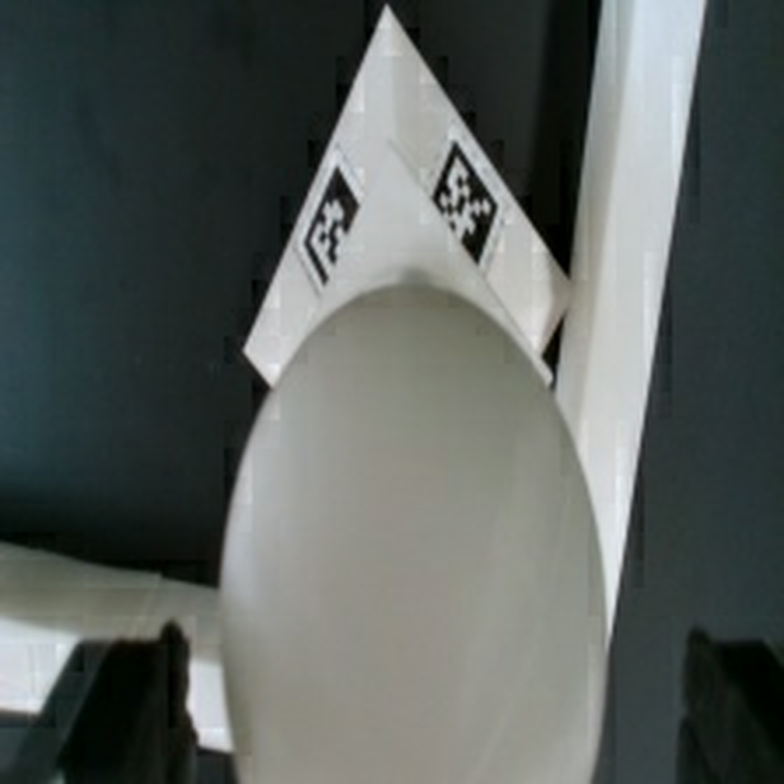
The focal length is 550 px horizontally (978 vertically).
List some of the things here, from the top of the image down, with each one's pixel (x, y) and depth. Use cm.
- white strip: [645, 68], 16.4 cm
- white triangular marker stand: [397, 99], 18.7 cm
- white oval object: [411, 582], 8.8 cm
- white strip: [50, 603], 20.9 cm

